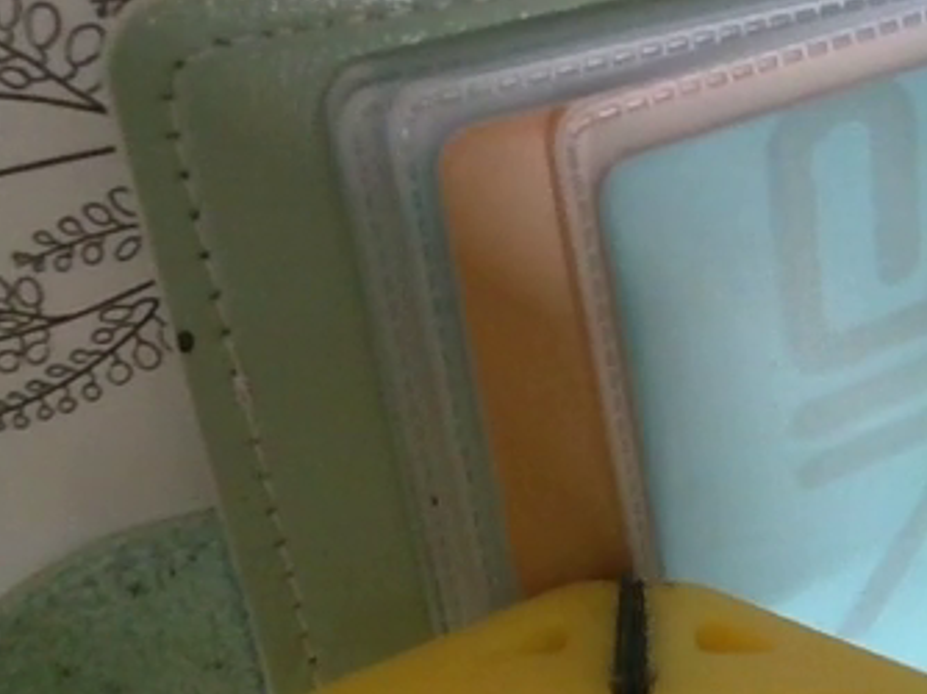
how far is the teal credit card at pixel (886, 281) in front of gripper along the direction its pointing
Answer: 0.012 metres or so.
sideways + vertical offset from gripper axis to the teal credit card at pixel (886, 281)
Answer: Shift 0.022 metres to the right and 0.028 metres up.
